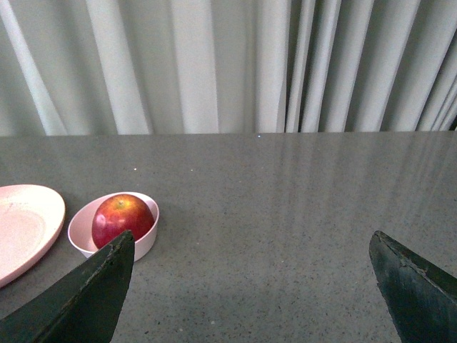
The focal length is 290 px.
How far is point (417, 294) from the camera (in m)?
0.08
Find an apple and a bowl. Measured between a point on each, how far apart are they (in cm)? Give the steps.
Apple: at (123, 212), depth ≈ 36.2 cm
Bowl: at (80, 228), depth ≈ 39.7 cm
Difference across the image ≈ 7.8 cm
Depth difference = 39.7 - 36.2 = 3.5 cm
Total distance = √(difference across the image² + depth difference²) = √(7.8² + 3.5²) = 8.5 cm
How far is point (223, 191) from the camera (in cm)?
52.0
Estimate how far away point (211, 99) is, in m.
0.67
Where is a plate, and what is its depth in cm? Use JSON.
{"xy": [32, 209], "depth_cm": 47.0}
